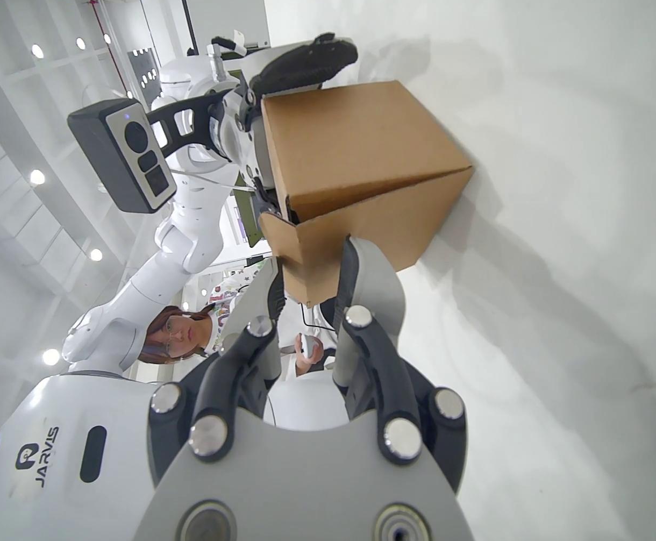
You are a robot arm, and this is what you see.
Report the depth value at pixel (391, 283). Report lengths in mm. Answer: 95mm
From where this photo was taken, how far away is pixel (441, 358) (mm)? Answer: 183mm
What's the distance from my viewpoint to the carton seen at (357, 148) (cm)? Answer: 10.6cm
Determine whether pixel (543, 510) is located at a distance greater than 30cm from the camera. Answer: no
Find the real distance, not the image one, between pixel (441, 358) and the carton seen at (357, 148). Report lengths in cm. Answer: 15.3cm
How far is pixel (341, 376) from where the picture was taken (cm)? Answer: 8.8cm
